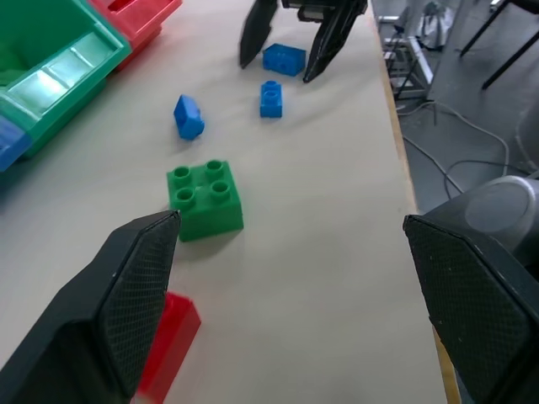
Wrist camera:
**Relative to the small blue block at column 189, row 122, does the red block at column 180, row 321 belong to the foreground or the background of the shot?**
the foreground

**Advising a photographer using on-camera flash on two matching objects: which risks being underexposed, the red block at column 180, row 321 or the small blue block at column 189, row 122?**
the small blue block

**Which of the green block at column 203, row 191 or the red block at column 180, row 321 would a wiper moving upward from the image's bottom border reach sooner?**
the red block

